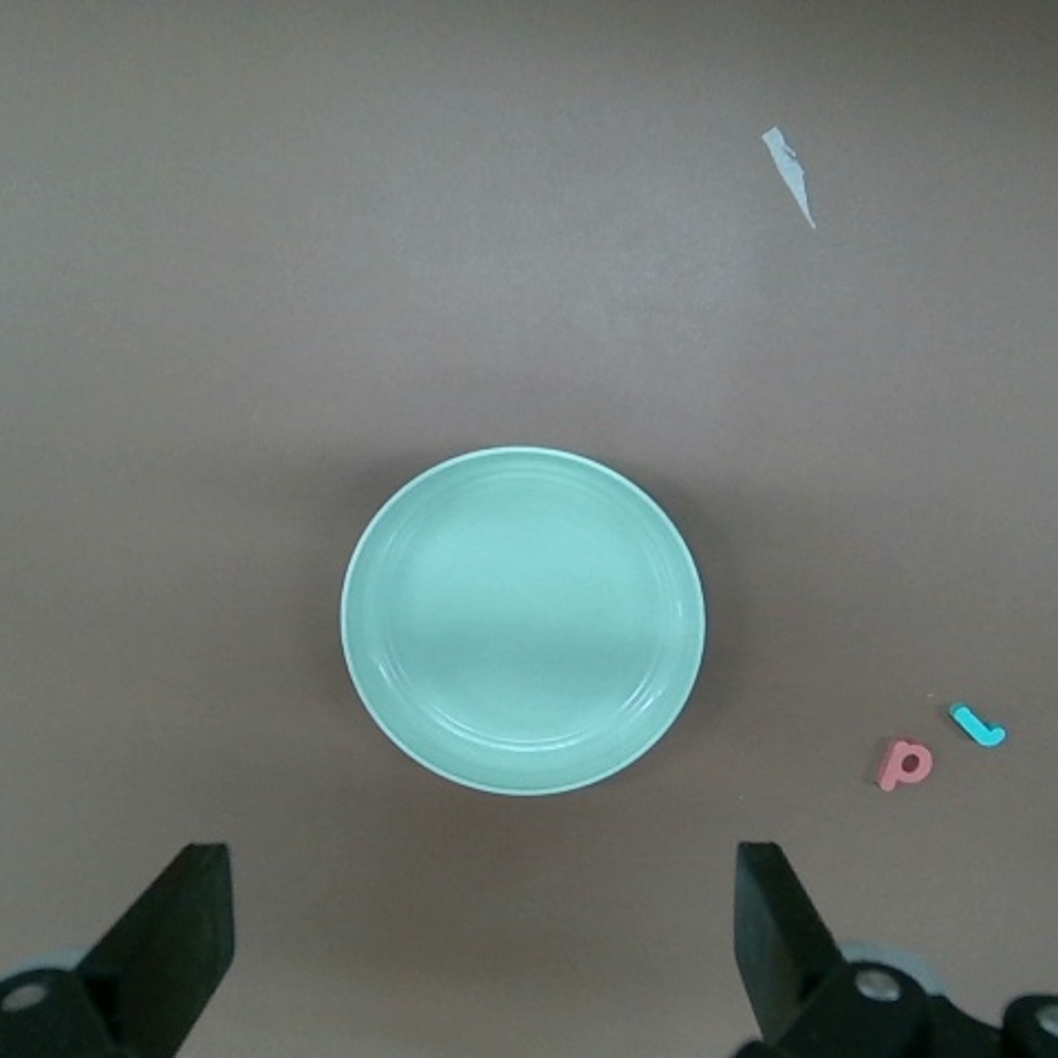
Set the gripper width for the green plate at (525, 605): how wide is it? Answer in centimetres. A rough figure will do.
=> Roughly 20 cm.
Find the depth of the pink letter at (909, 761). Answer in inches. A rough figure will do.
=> 20 in.
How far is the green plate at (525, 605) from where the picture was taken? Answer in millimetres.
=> 483 mm.
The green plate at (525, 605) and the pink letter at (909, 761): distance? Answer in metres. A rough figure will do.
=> That's roughly 0.24 m.
